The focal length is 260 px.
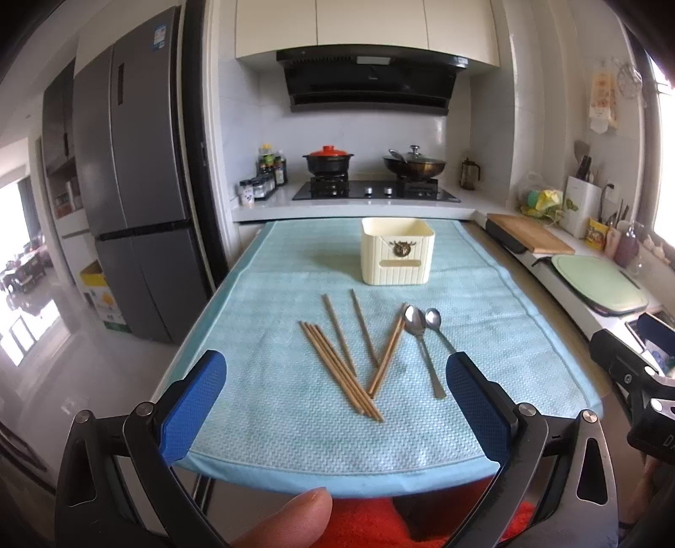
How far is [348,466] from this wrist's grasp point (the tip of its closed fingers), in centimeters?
23.9

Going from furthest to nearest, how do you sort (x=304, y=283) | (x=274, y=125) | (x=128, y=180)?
(x=274, y=125) → (x=128, y=180) → (x=304, y=283)

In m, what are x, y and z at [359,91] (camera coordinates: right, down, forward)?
(0.121, -0.977, 1.093)

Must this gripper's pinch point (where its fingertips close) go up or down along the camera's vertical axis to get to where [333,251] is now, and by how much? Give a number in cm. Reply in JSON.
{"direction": "up", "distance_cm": 11.7}

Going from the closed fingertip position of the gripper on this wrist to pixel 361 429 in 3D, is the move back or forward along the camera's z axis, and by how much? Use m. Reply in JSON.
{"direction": "forward", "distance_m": 0.174}

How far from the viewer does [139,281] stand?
3.831 feet

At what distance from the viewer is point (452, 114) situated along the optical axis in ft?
4.030

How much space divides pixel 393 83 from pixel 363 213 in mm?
778

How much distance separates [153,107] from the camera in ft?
2.332

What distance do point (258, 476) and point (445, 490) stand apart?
0.246 meters

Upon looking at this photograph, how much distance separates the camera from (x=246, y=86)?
0.999m

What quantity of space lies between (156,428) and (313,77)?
145.0 centimetres

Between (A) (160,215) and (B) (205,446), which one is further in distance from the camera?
(A) (160,215)

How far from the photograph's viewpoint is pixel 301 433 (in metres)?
0.302

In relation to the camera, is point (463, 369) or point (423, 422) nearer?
point (463, 369)

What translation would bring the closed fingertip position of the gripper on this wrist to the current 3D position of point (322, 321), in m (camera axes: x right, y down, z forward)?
(-0.025, 0.047, 0.381)

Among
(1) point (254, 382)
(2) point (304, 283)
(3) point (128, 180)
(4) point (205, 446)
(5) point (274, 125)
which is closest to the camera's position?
(4) point (205, 446)

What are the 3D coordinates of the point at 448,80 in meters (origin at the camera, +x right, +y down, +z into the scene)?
(0.592, -1.044, 0.976)

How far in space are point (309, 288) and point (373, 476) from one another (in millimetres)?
433

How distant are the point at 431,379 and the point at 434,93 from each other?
1398 millimetres

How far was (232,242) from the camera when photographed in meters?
1.053

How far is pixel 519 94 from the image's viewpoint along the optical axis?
73.1 centimetres

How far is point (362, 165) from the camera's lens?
1447 mm

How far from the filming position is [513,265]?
678 mm

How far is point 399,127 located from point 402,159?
49.7 centimetres

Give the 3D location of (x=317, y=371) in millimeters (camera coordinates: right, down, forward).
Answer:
(-30, 148, 402)

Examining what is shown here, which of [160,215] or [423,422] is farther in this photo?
[160,215]
